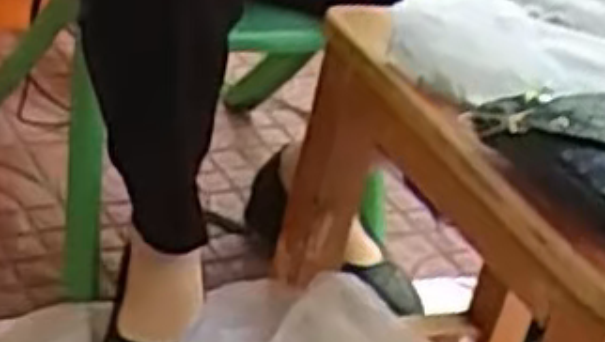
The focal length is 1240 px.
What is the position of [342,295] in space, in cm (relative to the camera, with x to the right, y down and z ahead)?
(2.5, 7.8, 78.2)

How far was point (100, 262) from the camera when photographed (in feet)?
3.881

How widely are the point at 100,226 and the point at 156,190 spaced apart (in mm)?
115

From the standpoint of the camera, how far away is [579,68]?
0.685 m

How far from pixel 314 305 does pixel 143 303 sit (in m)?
0.267

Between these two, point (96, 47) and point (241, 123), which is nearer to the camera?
point (96, 47)

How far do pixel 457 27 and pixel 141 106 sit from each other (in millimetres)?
378

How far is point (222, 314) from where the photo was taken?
82.6 centimetres

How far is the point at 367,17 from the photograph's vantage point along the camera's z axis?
2.643 feet

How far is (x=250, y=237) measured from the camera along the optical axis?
1.263 metres

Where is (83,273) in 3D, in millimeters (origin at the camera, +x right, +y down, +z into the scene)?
(-213, 100, 1198)

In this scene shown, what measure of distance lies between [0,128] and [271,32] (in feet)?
1.269

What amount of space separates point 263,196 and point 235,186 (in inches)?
4.27

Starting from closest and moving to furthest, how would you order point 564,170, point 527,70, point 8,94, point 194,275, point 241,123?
point 564,170 → point 527,70 → point 194,275 → point 8,94 → point 241,123

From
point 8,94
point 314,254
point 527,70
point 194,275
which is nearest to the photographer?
point 527,70

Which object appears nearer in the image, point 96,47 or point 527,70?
point 527,70

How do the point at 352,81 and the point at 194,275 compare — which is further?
the point at 194,275

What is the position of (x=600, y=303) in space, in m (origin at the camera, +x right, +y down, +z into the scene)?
(0.135, 0.060, 0.581)

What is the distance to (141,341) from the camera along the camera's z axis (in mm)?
1016

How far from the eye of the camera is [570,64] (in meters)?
0.683

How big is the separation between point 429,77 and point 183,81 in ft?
1.018

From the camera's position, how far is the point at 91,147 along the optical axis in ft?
3.693

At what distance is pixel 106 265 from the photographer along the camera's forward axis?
3.880ft
